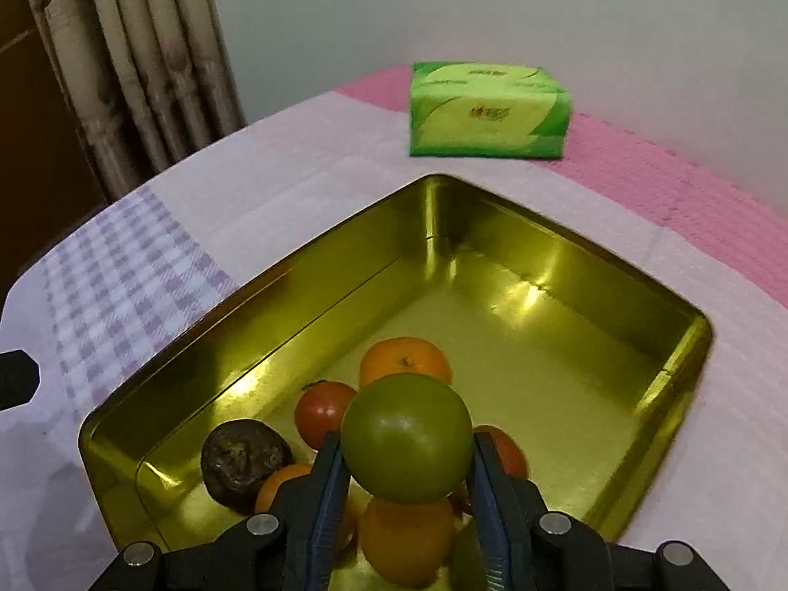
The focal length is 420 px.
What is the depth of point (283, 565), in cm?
6.9
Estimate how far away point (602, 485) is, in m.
0.161
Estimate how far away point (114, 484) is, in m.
0.142
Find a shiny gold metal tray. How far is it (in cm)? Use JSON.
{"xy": [567, 347], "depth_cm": 20.5}
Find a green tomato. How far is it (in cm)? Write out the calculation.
Position in the image: (407, 434)
Edges: (341, 438), (472, 438)
Size in the image = 472 - 341 = 131 px
Real size ~ 3.3 cm
Distance = focal length * real size / size in the image = 420 * 3.3 / 131 = 10.6 cm
